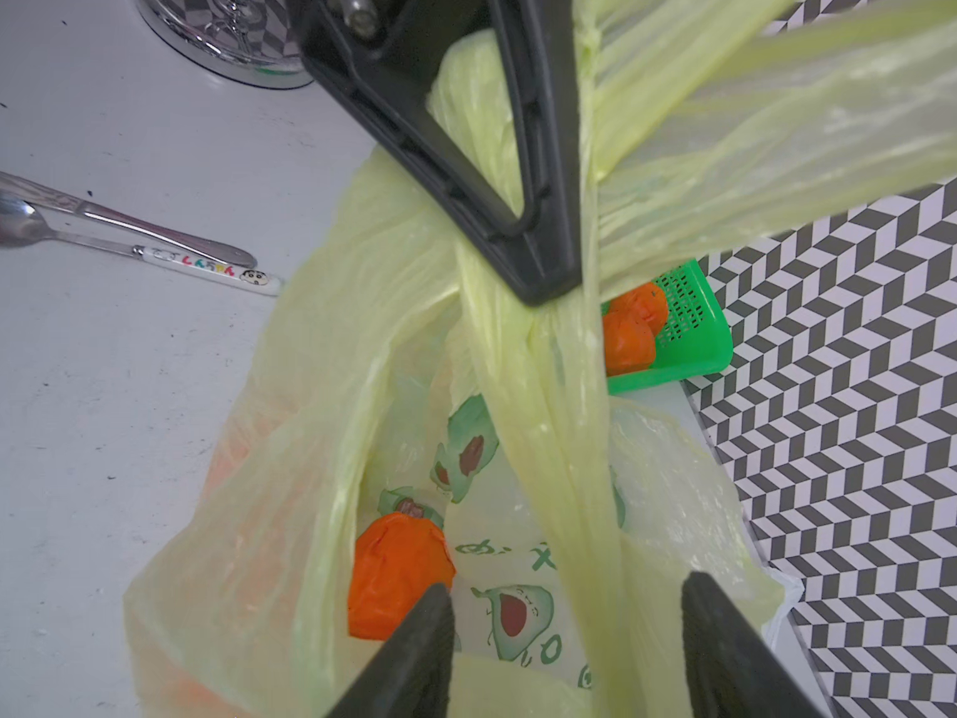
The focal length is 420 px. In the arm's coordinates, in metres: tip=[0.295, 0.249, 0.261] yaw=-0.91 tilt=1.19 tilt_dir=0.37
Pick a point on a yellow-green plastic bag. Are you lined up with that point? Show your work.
Yellow-green plastic bag: pixel (742, 134)
Spot straight below the gripper: (313, 653)
Error right in the image ≈ -0.011 m (measured parallel to the ground, though from here the point appears right of the landing spot)
Error up in the image ≈ 0.057 m
Image right, in the arm's axes = (cos(yaw), sin(yaw)) = (cos(-0.91), sin(-0.91)) = (0.614, -0.790)
Image up, in the arm's axes = (-sin(yaw), cos(yaw)) = (0.790, 0.614)
Move = error right · image right + error up · image up = -0.011 · (0.614, -0.790) + 0.057 · (0.790, 0.614) = (0.038, 0.044) m
New position = tip + move = (0.295, 0.249) + (0.038, 0.044) = (0.333, 0.293) m
Distance to move = √(0.038² + 0.044²) = 0.058 m
Lined up (within 0.02 m)? 0.058 ≥ 0.02, so no
